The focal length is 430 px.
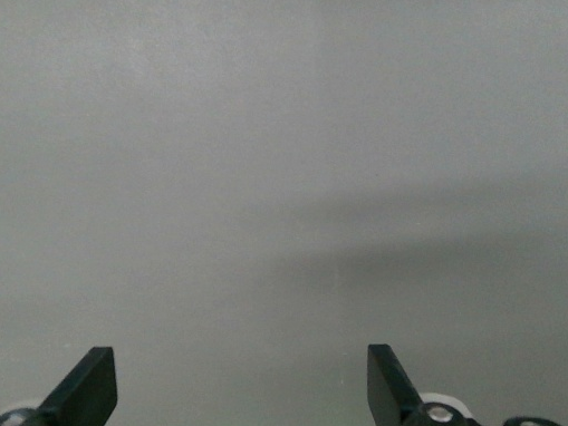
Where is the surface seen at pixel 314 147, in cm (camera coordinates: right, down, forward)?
(3.7, -8.1, 53.5)

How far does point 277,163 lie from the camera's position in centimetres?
53.9

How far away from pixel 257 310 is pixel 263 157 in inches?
8.19

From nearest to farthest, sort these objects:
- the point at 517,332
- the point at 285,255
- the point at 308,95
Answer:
the point at 308,95 < the point at 285,255 < the point at 517,332

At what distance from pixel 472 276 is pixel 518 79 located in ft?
0.83

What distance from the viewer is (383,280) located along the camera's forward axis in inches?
22.91

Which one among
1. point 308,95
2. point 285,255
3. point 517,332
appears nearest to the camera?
point 308,95

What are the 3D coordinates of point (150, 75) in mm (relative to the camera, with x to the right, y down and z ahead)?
(-160, -164, 508)

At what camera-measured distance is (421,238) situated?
56.8 centimetres

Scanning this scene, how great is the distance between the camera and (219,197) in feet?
1.80

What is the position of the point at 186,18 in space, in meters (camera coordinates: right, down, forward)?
(-0.113, -0.226, 0.494)

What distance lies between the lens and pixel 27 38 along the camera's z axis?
49.4cm

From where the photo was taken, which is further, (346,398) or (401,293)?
(346,398)

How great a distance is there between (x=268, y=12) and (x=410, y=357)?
0.49m

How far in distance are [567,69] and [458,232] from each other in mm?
230

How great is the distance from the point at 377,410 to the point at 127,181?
1.555 ft

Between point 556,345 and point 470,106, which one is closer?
point 470,106

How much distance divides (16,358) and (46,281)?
132 mm

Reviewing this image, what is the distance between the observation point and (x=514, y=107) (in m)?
0.53

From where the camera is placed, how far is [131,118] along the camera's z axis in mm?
520

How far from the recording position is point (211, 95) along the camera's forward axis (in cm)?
51.6

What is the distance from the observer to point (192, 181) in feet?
1.78
